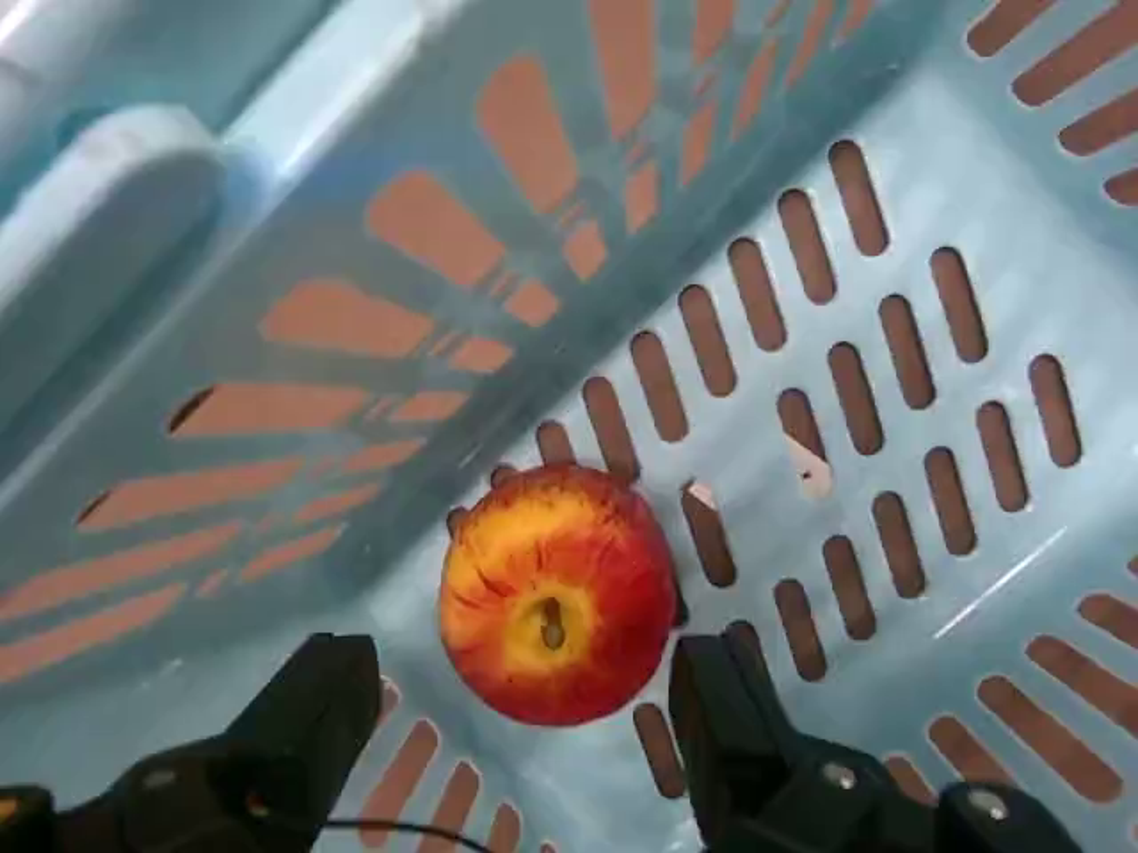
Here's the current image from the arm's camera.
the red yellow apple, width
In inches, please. 2.5
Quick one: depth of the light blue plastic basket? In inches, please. 8.7
